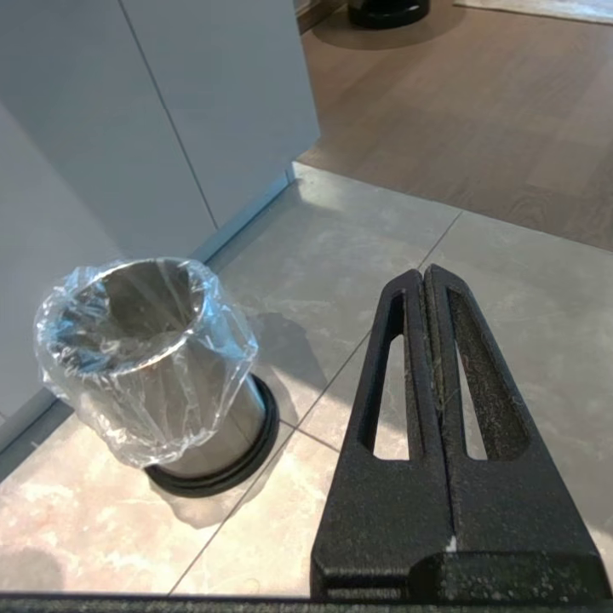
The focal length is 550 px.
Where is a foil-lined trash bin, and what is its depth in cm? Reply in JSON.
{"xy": [148, 366], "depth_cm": 61.0}
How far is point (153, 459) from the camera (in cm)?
61.8
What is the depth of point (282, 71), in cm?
103.7
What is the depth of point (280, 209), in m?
1.21
